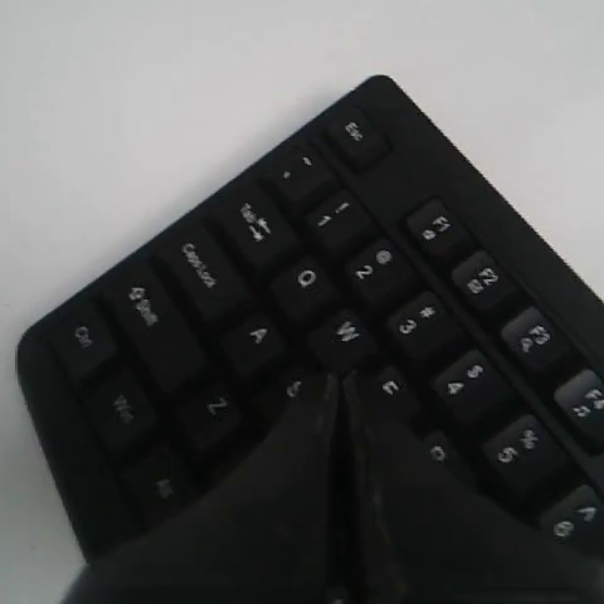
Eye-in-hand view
In camera coordinates, the keyboard located at 361,251 has a depth of 0.167 m.
The TCP must translate sideways to align with the keyboard located at 361,251, by 0.007 m to the right.
